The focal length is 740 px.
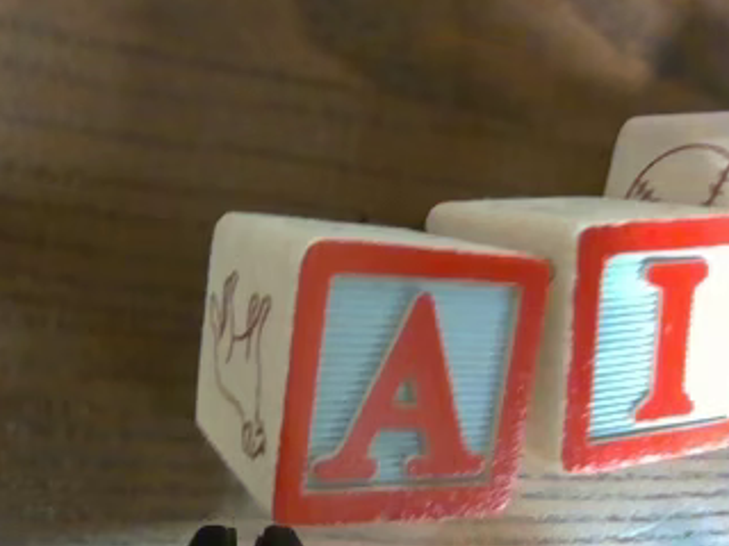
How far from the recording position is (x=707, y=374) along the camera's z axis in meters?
0.098

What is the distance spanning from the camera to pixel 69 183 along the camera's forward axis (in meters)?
0.087

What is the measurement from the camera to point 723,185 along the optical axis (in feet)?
0.349

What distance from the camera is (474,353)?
8.1 cm

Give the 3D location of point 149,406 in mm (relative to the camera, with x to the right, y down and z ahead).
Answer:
(-29, 18, 96)

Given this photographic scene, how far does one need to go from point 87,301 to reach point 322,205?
0.034 meters

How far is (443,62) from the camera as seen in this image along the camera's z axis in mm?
109

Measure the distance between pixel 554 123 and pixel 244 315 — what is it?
6.2 centimetres

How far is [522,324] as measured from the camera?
84 millimetres

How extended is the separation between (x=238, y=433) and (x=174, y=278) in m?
0.025

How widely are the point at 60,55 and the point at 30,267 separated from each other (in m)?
0.026

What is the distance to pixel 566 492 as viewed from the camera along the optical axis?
0.439 ft

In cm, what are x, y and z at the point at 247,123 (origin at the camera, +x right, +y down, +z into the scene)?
(-1.6, -2.0, 9.7)

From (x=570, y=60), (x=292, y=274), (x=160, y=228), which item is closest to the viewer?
(x=292, y=274)

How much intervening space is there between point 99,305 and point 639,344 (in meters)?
0.065

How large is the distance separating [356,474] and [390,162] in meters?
0.048

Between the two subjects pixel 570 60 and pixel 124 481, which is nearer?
pixel 124 481

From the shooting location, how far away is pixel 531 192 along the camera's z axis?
119 millimetres

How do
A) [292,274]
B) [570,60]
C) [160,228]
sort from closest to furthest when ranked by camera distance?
[292,274] < [160,228] < [570,60]

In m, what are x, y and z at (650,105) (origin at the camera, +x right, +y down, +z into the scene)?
(0.044, -0.026, 0.127)

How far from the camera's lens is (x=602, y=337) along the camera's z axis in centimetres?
8.9

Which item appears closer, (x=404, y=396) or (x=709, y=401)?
(x=404, y=396)

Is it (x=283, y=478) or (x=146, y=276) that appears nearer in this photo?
(x=283, y=478)
